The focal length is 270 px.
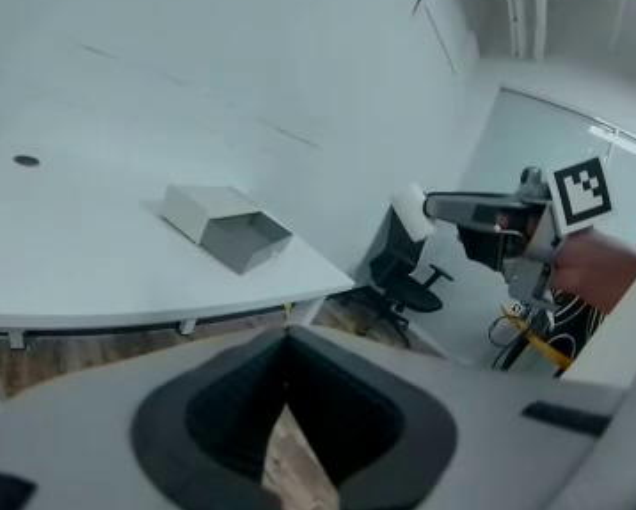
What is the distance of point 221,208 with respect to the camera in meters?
0.576

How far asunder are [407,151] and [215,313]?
177.0cm

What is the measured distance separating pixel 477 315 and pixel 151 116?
2.521m

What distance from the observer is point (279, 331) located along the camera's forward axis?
111mm

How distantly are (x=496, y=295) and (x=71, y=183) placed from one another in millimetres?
2595

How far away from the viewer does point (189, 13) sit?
50.1 cm

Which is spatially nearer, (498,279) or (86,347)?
(86,347)

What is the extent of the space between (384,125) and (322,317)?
4.512 ft

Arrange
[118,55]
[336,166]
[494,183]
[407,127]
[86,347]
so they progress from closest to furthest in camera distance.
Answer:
[118,55]
[86,347]
[336,166]
[407,127]
[494,183]

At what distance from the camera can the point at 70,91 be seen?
0.421 m

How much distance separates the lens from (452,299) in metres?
2.262

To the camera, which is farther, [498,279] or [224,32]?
[498,279]

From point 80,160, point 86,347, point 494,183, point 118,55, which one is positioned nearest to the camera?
point 118,55

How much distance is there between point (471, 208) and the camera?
0.264 metres

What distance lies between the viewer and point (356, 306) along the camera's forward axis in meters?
2.408

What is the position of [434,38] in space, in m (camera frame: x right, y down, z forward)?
(0.791, -1.313, 1.301)

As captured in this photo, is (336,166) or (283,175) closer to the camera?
(283,175)

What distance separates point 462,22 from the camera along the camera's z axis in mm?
1431

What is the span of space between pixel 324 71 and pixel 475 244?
3.258 ft

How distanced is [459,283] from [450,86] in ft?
5.234

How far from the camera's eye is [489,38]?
1.810 meters

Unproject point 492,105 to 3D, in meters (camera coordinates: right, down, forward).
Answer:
(1.587, -1.219, 1.941)

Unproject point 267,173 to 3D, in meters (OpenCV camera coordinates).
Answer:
(-0.210, -0.340, 1.067)
